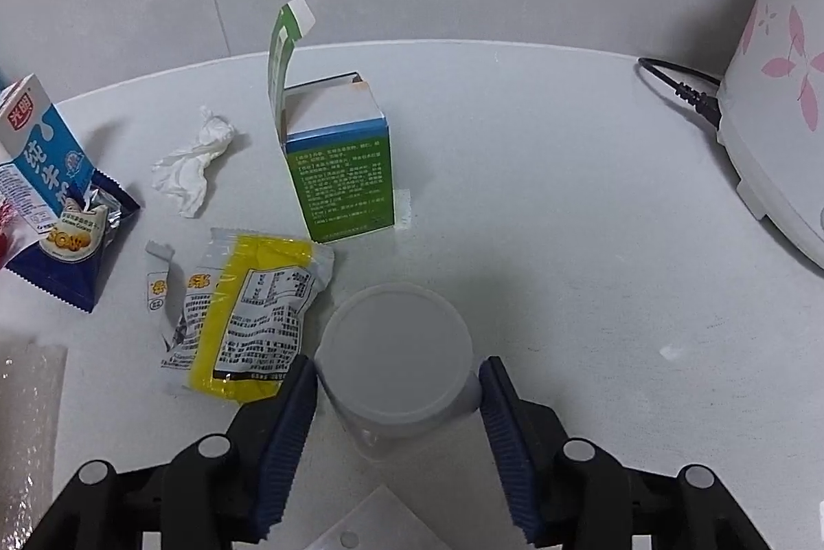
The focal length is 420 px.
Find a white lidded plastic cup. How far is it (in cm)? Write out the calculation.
Pixel: (395, 339)
Edge pixels: (360, 290), (432, 431)
Size in pixels = sqrt((432 - 360)**2 + (431 - 290)**2) = 158 px
Actual size ~ 3.9 cm
Distance from the camera = focal length * actual size / size in pixels = 420 * 3.9 / 158 = 10.4 cm
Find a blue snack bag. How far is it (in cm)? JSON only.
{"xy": [75, 249], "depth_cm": 20.2}
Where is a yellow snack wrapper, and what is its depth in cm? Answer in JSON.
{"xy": [254, 325], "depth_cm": 18.2}
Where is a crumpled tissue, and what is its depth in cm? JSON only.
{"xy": [192, 160], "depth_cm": 25.6}
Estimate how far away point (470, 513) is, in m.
0.156
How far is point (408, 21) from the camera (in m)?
0.337
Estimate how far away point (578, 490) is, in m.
0.065
